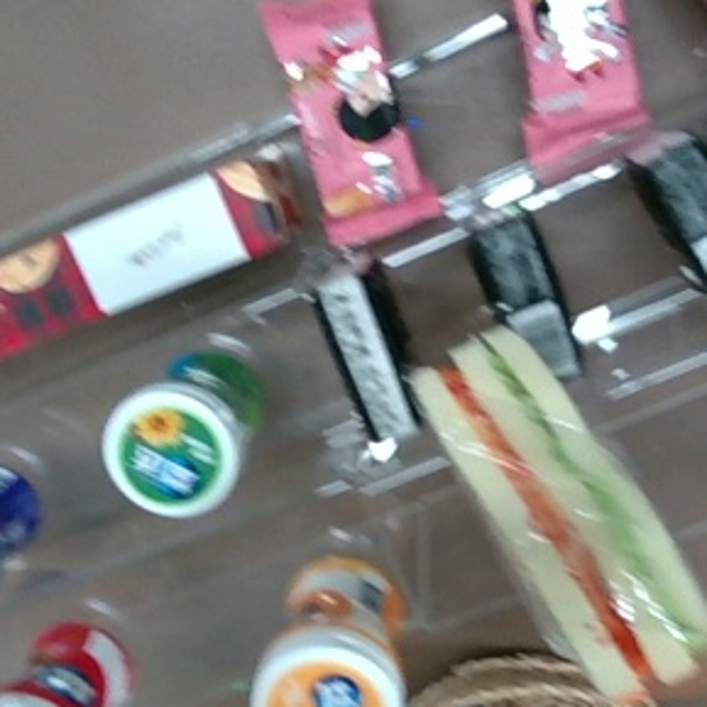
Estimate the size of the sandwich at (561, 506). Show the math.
True size ≈ 15.0 cm
Endpoints: (465, 342), (668, 688)
Apparent size = √((668 − 465)² + (688 − 342)²) = 401 px
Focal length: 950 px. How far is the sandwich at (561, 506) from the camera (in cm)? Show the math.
Depth = focal length × true size / apparent size = 950 × 15.0 / 401 = 35.5 cm
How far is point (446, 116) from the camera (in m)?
0.51
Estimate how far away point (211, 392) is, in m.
0.40
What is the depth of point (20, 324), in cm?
44.1
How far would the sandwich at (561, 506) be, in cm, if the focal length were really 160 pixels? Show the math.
Depth = focal length × true size / apparent size = 160 × 15.0 / 401 = 6.0 cm
